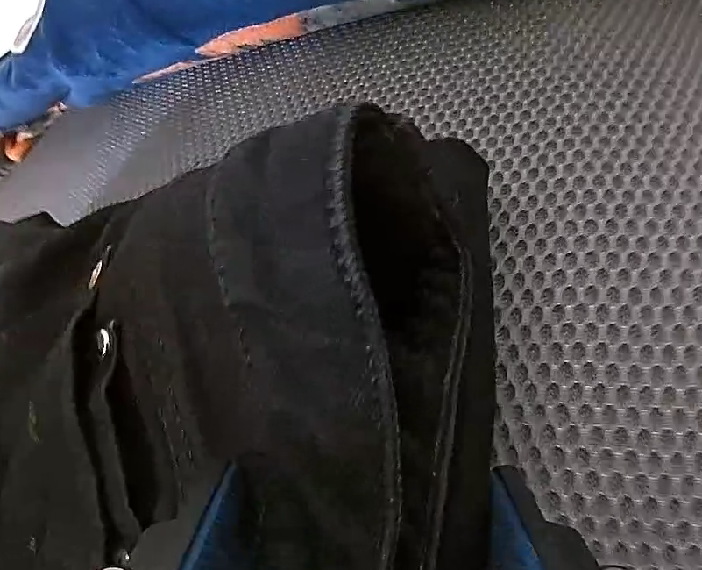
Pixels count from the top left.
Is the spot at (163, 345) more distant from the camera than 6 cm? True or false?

True.

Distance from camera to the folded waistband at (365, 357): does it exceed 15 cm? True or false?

False.

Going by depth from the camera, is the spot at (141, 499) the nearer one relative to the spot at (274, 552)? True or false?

False.

